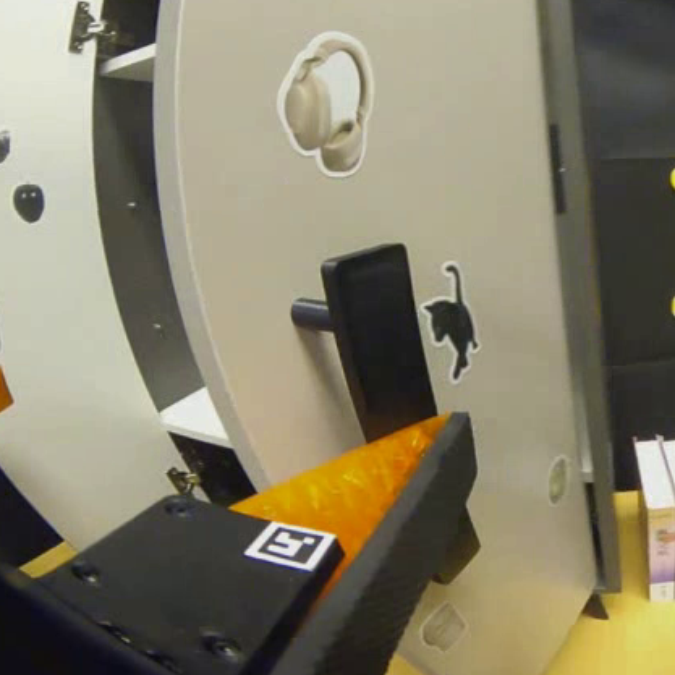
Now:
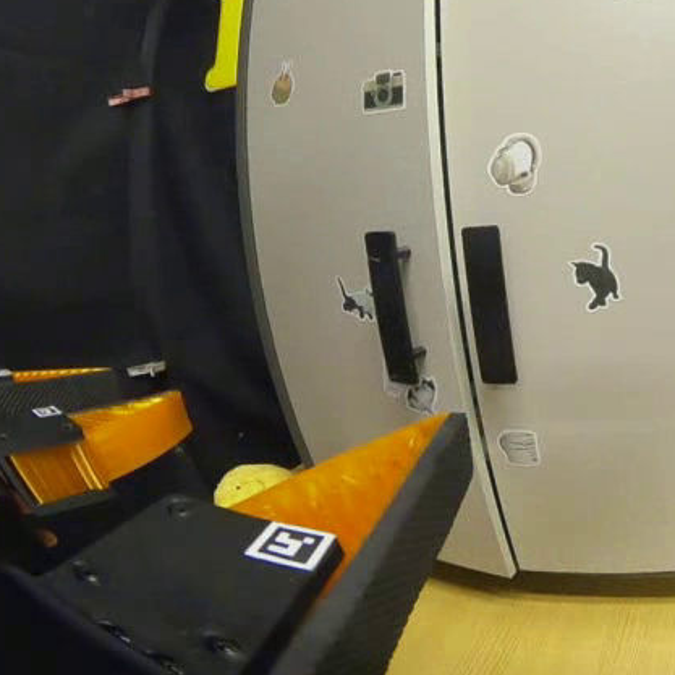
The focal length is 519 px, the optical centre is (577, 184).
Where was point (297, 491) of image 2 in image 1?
on the gripper
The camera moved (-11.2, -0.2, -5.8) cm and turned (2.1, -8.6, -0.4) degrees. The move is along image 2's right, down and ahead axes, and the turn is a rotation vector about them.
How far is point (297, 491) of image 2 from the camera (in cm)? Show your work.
Match in image 1: it moves with the camera, so can't triangulate
Depth by eye ≈ 8.4 cm
